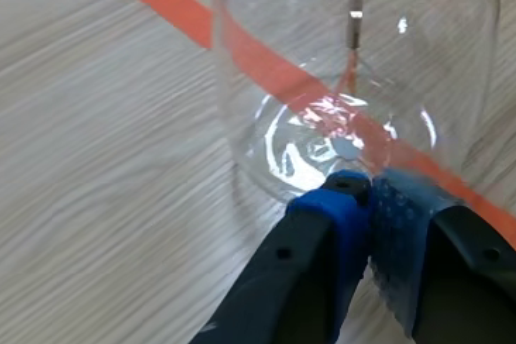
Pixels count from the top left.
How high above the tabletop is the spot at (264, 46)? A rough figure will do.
7 centimeters

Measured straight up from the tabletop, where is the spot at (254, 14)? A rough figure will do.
7 centimeters

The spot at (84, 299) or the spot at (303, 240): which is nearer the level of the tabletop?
the spot at (84, 299)

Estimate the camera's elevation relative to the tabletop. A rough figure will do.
17 centimeters

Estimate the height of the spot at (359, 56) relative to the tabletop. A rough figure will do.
7 centimeters

